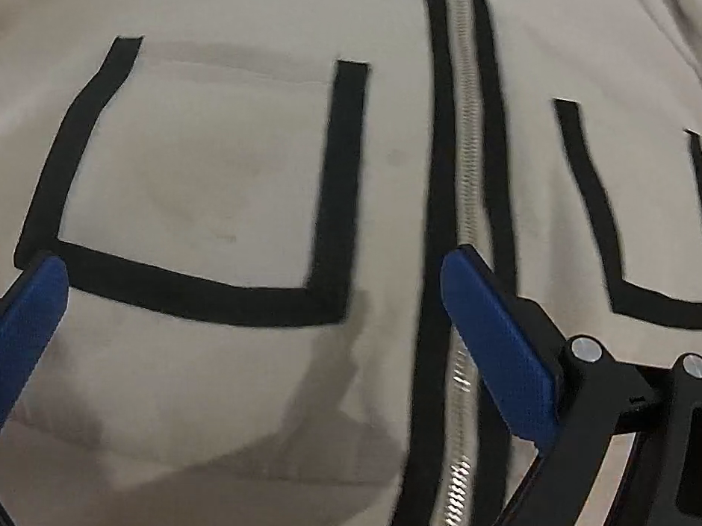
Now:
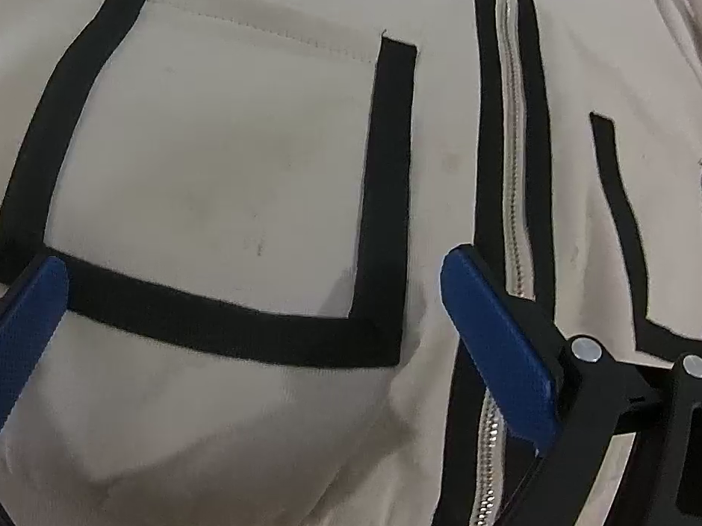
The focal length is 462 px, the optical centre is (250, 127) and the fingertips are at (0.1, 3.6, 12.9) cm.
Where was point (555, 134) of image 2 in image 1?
[512, 122]
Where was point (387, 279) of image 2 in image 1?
[338, 255]
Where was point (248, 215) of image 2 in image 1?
[222, 212]
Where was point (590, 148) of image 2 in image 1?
[552, 131]
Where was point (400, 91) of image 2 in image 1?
[353, 103]
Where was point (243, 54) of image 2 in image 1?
[216, 89]
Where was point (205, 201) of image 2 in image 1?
[187, 203]
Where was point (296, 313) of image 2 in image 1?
[262, 286]
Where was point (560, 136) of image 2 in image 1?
[517, 123]
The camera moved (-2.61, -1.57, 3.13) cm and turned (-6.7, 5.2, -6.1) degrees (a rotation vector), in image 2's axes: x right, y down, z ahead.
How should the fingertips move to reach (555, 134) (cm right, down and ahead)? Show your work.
In image 1: (512, 122)
Lens distortion: too large to triangulate
Depth ≈ 16.2 cm
Right of the camera ≈ 12.7 cm
Down from the camera ≈ 0.3 cm
Offset = (right, down, depth) − fingertips = (12.7, 0.3, 16.2) − (0.1, 3.6, 12.9) = (12.6, -3.3, 3.3) cm
Would closing now pinch that exact spot? no
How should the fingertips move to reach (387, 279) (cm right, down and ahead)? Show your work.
In image 1: (338, 255)
Lens distortion: large, but it has little effect on this depth
Without the rotation = (338, 255) rotated by (6.7, -5.2, 6.1) degrees = (283, 203)
Parallax in x = 283 − 387 = -104 px
Pixels from centre = 283 − 250 = 33 px
Depth = (focal length × move right − pixels from centre × move ahead) ÷ parallax = (462 × (-2.61) − 33 × 3.13) ÷ (-104) = (-1205.82 − 103.29) ÷ (-104) = -1309.11 ÷ (-104) = 12.6 cm
Right of the camera ≈ 4.0 cm
Down from the camera ≈ 4.5 cm
Offset = (right, down, depth) − fingertips = (4.0, 4.5, 12.6) − (0.1, 3.6, 12.9) = (3.9, 0.9, -0.3) cm
Would closing now pinch that exact spot? maybe
